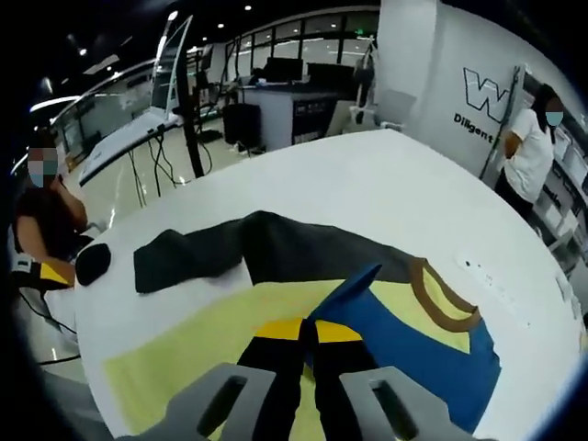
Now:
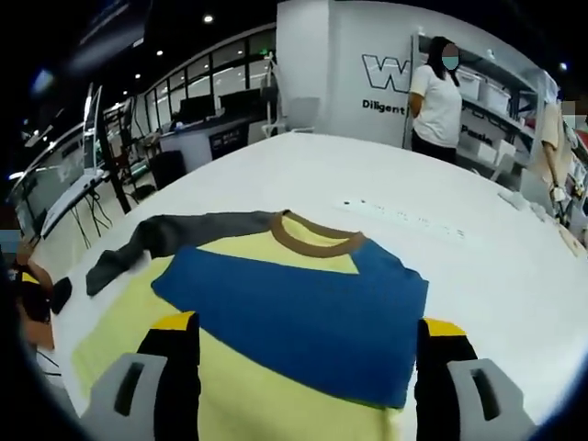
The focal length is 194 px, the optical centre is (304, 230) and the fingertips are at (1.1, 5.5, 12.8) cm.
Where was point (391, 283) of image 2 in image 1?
[483, 367]
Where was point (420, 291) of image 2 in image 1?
[495, 377]
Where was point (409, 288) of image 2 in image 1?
[490, 373]
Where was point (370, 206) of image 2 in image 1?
[484, 273]
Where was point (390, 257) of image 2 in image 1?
[489, 341]
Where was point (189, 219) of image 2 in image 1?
[310, 229]
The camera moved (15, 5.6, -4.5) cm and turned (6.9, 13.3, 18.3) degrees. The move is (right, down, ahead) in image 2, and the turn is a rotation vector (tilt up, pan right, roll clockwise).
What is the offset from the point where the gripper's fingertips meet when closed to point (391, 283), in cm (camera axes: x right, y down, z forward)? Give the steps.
Same point in image 1: (483, 367)
Lens distortion: too large to triangulate
Depth: about 19.9 cm
Right of the camera: about 9.9 cm
Down from the camera: about 6.0 cm
From the fingertips = (right, down, depth) - fingertips = (9.9, 6.0, 19.9) - (1.1, 5.5, 12.8) = (8.8, 0.5, 7.1) cm
Would closing now pinch that exact spot? no
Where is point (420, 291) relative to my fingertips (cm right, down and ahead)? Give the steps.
Same point in image 1: (495, 377)
Lens distortion: too large to triangulate
Depth: about 18.6 cm
Right of the camera: about 13.2 cm
Down from the camera: about 7.0 cm
From the fingertips = (right, down, depth) - fingertips = (13.2, 7.0, 18.6) - (1.1, 5.5, 12.8) = (12.1, 1.5, 5.8) cm
Would closing now pinch that exact spot? no
